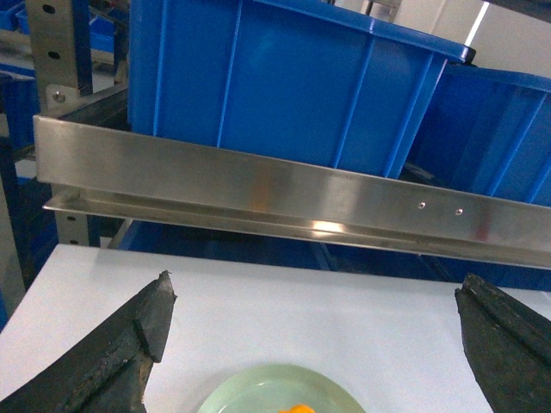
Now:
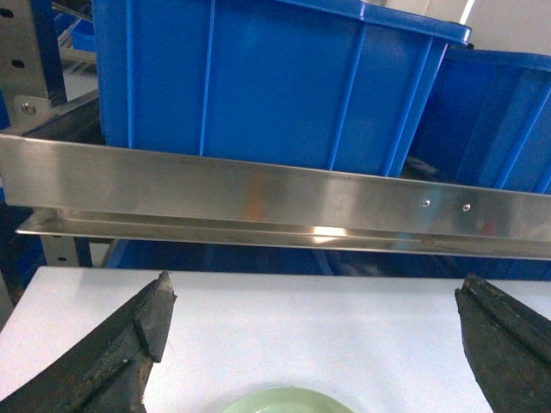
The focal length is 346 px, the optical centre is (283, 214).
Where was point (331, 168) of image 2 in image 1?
[335, 166]
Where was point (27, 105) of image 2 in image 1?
[57, 93]
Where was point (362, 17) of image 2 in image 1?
[371, 31]
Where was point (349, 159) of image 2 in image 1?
[352, 160]
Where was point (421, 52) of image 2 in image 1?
[422, 66]
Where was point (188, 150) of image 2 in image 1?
[206, 141]
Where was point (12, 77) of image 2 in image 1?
[48, 67]
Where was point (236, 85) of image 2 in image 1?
[254, 85]
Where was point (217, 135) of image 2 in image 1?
[233, 130]
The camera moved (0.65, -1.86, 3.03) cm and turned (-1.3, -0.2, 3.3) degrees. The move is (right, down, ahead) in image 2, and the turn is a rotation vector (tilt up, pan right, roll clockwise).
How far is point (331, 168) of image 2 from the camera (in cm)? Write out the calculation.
Same point in image 1: (335, 166)
Lens distortion: small
Without the rotation = (335, 166) rotated by (1.3, 0.2, -3.3) degrees = (333, 155)
Shift in y = 155 - 168 = -13 px
Pixels from centre = 155 - 214 = -59 px
Depth = (focal length × move down - pixels from centre × move ahead) / shift = (346 × (-1.86) - (-59) × 3.03) / (-13) = (-643.56 - (-178.77)) / (-13) = -464.79 / (-13) = 35.8 cm
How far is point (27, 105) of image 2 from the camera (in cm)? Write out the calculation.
Same point in image 1: (57, 93)
Lens distortion: small
Without the rotation = (57, 93) rotated by (1.3, 0.2, -3.3) degrees = (50, 98)
Shift in x = 50 - 27 = 23 px
Pixels from centre = 50 - 283 = -233 px
Depth = (focal length × move right - pixels from centre × move ahead) / shift = (346 × 0.65 - (-233) × 3.03) / 23 = (224.9 - (-705.99)) / 23 = 930.89 / 23 = 40.5 cm
